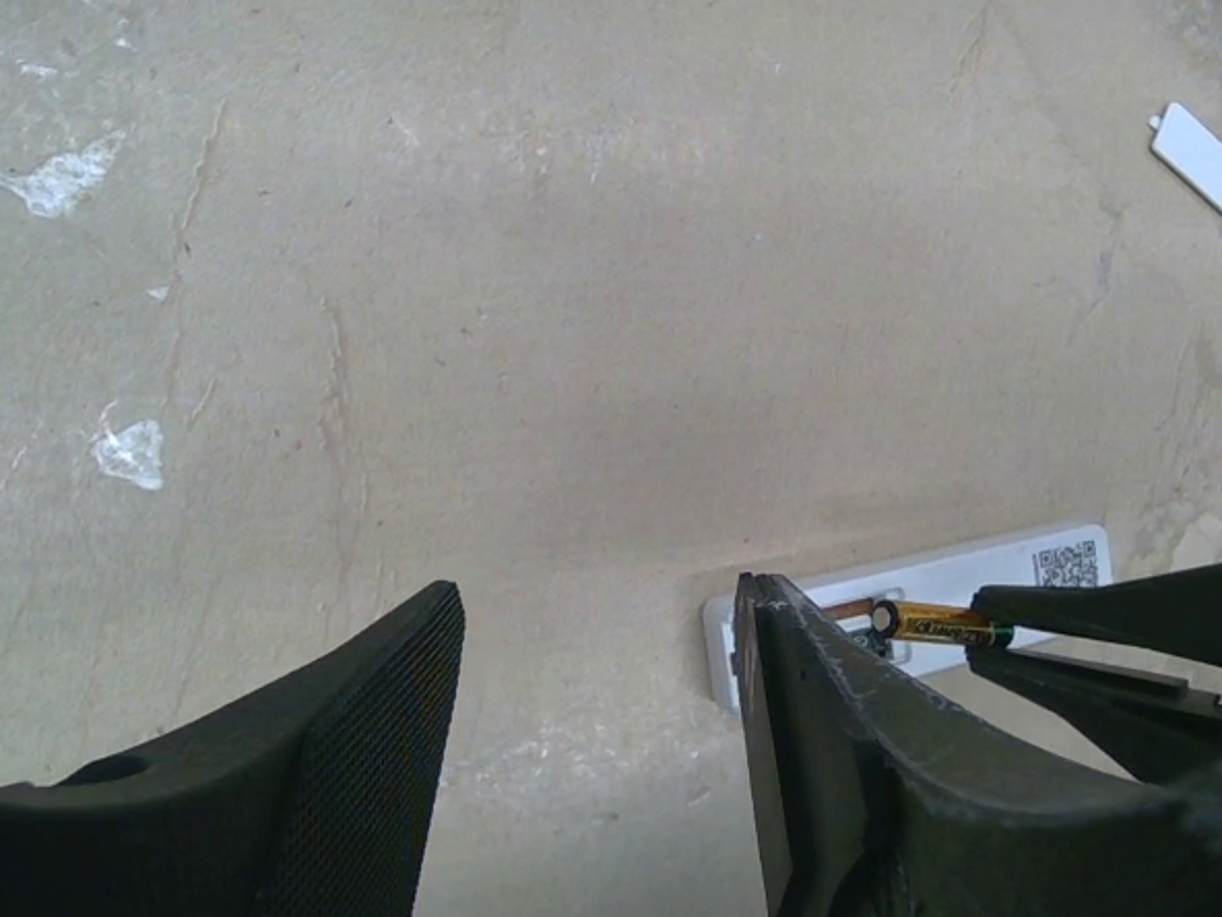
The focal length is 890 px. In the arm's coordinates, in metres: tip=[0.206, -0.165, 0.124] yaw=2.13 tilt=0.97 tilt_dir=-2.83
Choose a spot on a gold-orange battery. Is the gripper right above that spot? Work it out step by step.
Gold-orange battery: pixel (915, 622)
Going straight down, the gripper lands at: (491, 558)
Gap right in the picture ~ 0.108 m
Gap up in the picture ~ -0.017 m
Picture right, in the arm's axes = (cos(yaw), sin(yaw)) = (cos(2.13), sin(2.13)) = (-0.531, 0.848)
Picture up, in the arm's axes = (-sin(yaw), cos(yaw)) = (-0.848, -0.531)
Move = gap right * picture right + gap up * picture up = 0.108 * (-0.531, 0.848) + (-0.017) * (-0.848, -0.531) = (-0.043, 0.101) m
Target = tip + move = (0.206, -0.165) + (-0.043, 0.101) = (0.163, -0.064) m
Length of the move = sqrt((-0.043)**2 + 0.101**2) = 0.110 m
Lined up (within 0.02 m)? 0.110 >= 0.02, so no
